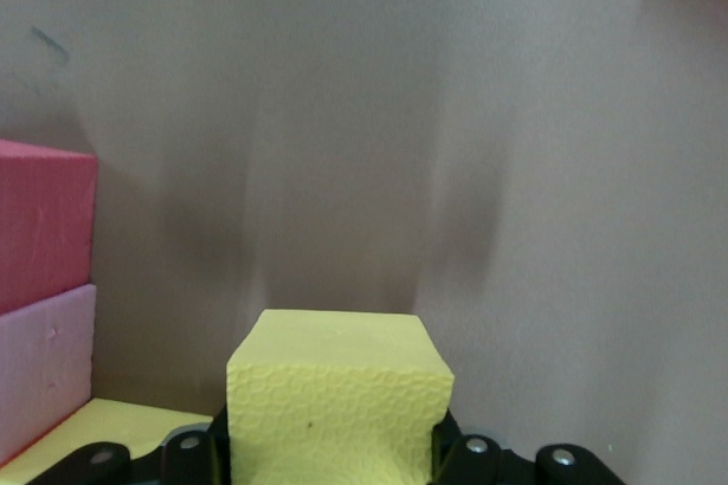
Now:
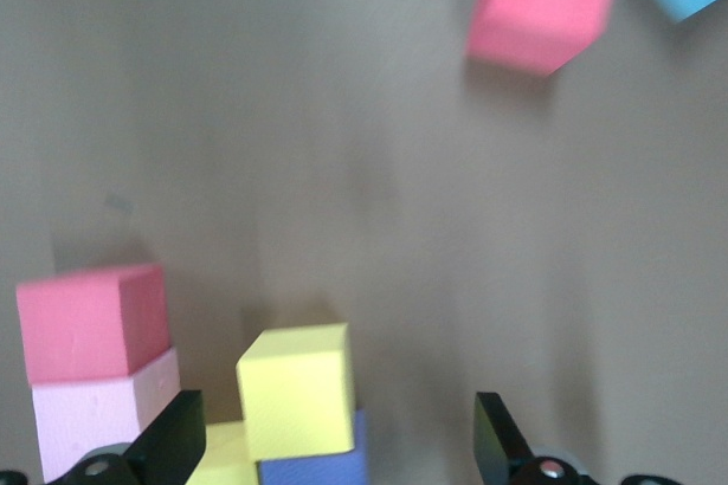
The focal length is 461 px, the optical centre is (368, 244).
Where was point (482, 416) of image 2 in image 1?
on the gripper
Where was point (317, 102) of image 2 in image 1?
out of view
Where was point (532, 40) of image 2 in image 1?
out of view
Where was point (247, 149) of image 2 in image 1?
[266, 3]
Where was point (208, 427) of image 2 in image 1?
[120, 408]
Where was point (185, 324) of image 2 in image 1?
[115, 255]
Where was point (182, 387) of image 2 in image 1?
[95, 342]
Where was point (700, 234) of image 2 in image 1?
out of view
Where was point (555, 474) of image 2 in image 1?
on the gripper
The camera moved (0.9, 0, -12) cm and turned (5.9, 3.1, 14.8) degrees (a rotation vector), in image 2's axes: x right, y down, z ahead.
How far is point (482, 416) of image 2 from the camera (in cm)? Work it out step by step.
In image 1: it moves with the camera, so can't triangulate
Depth by eye: about 13.9 cm
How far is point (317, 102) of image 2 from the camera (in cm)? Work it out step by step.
In image 1: out of view, so can't triangulate
Depth by eye: about 30.8 cm
